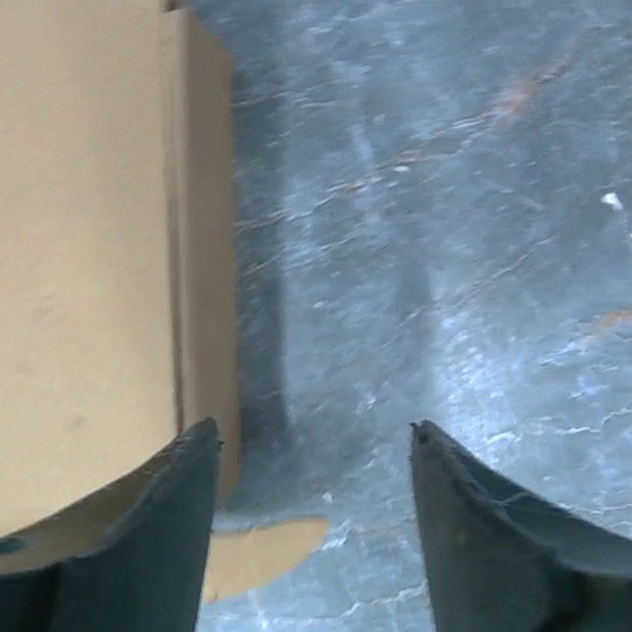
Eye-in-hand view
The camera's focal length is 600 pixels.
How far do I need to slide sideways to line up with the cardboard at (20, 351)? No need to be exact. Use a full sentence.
The arm's lateral step to align the jaws with the cardboard at (20, 351) is 4 inches left.

